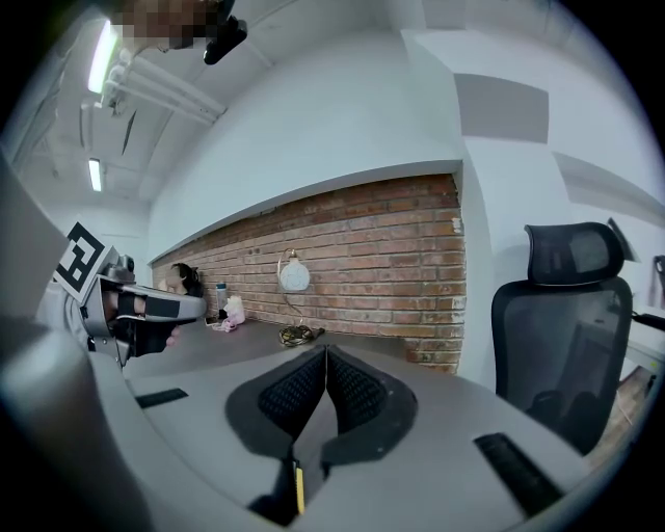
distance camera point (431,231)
The camera is 554 millimetres from point (431,231).
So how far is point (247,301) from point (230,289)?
They're about 221 millimetres apart.
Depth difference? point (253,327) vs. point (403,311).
186 millimetres behind.
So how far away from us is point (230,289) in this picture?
The camera is 1046 millimetres from point (230,289).
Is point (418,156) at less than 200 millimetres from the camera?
nope
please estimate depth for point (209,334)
About 655 millimetres.
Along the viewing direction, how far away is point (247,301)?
I'd say 963 millimetres.
